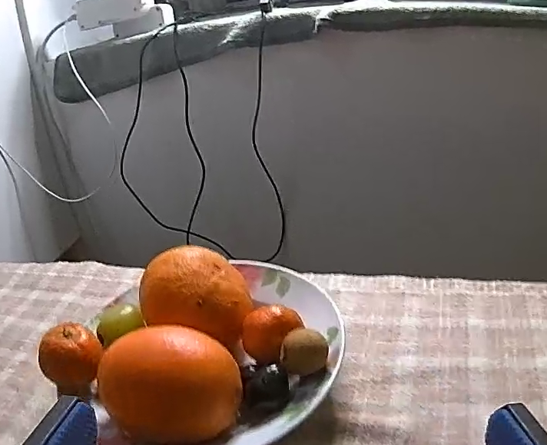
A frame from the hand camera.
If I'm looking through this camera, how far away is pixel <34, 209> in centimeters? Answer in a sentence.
The photo places pixel <34, 209> at a depth of 70.3 cm.

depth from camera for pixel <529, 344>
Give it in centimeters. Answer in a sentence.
The depth of pixel <529, 344> is 27.1 cm.

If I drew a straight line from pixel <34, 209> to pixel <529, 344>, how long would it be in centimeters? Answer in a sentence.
The Euclidean distance from pixel <34, 209> to pixel <529, 344> measures 71.2 cm.

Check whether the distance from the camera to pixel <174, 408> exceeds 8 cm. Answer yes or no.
yes

